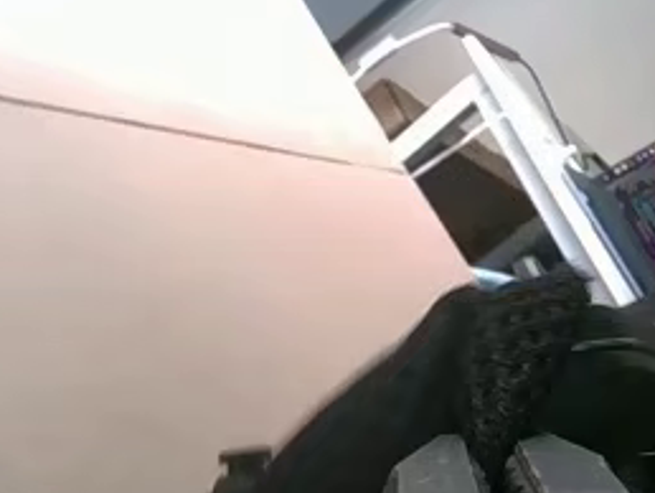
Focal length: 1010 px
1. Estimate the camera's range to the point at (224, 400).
About 33.5 cm from the camera.
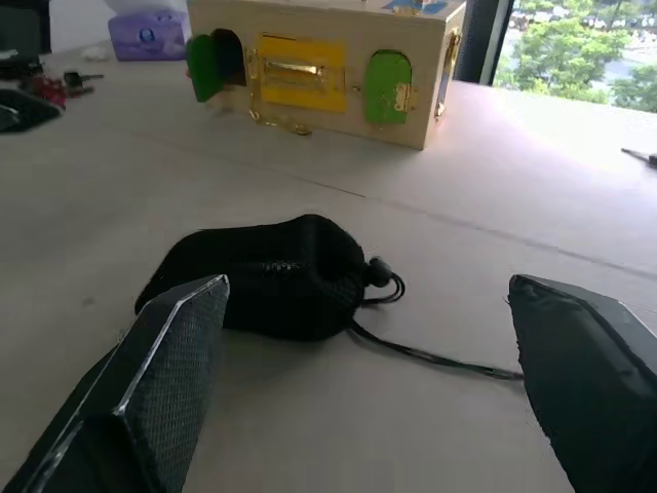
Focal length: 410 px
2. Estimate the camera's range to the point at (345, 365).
About 23.7 cm from the camera.
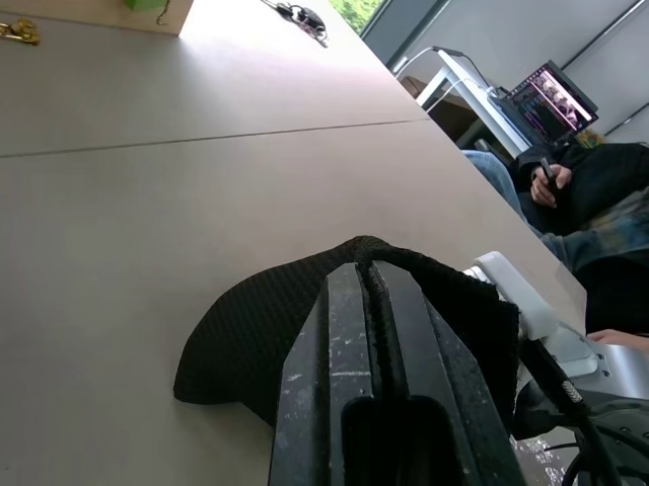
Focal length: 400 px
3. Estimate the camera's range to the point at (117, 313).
About 18.0 cm from the camera.
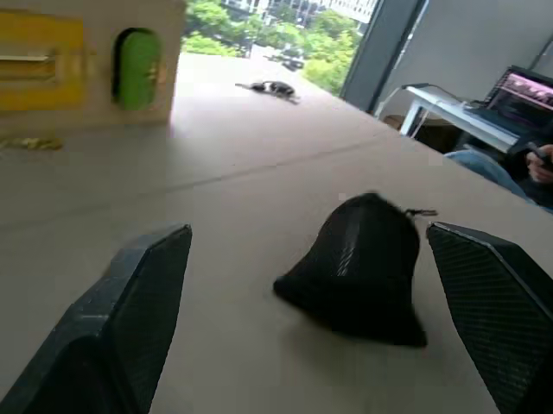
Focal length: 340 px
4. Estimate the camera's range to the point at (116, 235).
About 22.7 cm from the camera.
